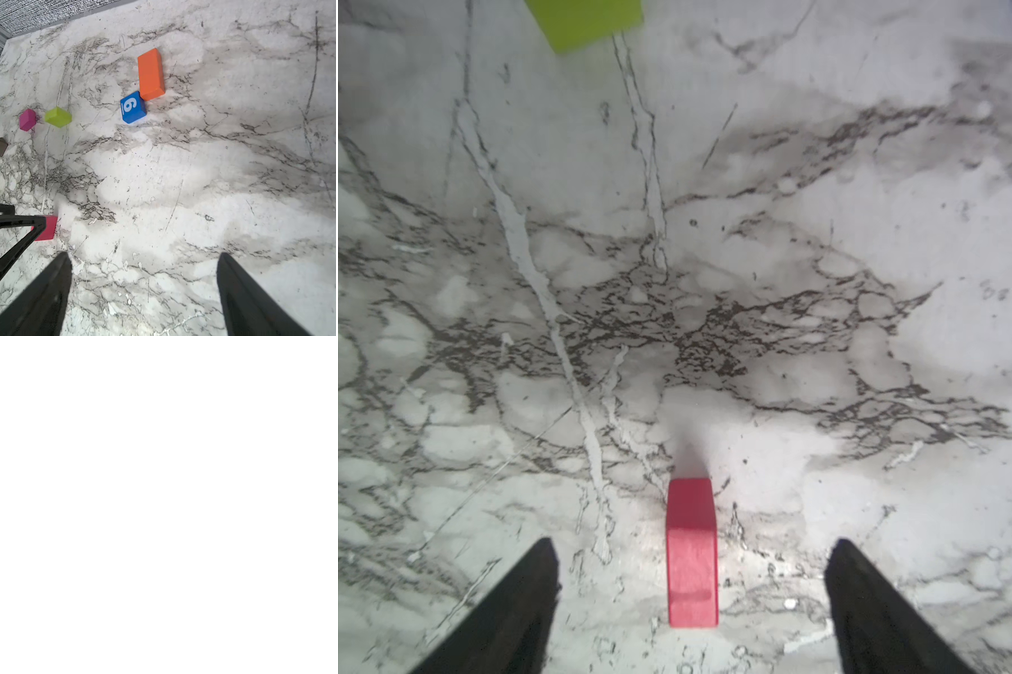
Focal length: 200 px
how far forward must the claw go to be level with the orange brick at (151, 73)
Report lengths in cm. Leave out the unit.
Answer: 21.0
How far does the arm still need to advance before the fingertips are even with the blue numbered cube at (133, 106) in cm? Leave out the unit.
Answer: 19.4
With respect to the gripper, is the blue numbered cube at (133, 106) located on the left or on the right?
Answer: left
Gripper aimed at the orange brick at (151, 73), within 2.4 centimeters?
Answer: No.
